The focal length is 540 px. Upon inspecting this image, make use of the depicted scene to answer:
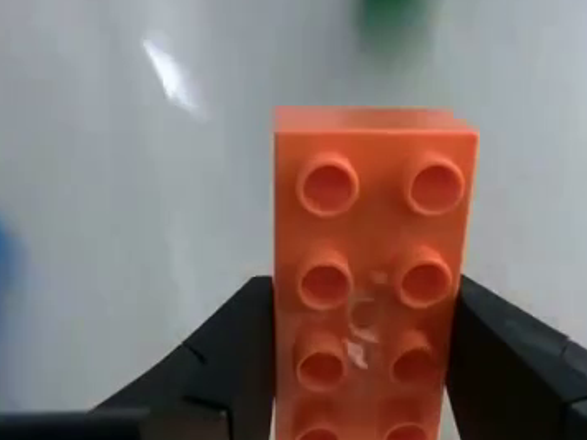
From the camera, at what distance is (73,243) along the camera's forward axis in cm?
22.7

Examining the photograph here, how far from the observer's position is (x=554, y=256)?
21.2 cm

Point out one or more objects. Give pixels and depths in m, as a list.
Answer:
- orange brick (368, 277): 0.086 m

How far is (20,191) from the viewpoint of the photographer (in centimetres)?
23.6

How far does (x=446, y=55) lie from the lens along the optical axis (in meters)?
0.243

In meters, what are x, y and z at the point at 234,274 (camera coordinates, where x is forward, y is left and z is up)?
(0.219, 0.023, -0.022)

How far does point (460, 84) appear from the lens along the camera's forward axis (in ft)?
0.780

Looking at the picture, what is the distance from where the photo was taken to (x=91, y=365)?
212 millimetres

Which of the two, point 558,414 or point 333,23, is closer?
point 558,414

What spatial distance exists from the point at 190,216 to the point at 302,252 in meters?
0.149

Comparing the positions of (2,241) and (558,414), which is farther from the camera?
(2,241)

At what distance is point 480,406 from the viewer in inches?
3.25

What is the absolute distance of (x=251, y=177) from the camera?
23.1 cm

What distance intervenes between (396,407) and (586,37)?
0.731 feet

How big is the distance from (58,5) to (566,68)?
24.5cm

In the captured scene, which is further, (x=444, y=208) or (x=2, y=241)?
(x=2, y=241)

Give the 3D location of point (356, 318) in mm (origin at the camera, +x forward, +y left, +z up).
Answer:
(89, -11, -16)

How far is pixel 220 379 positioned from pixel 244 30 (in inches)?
8.60
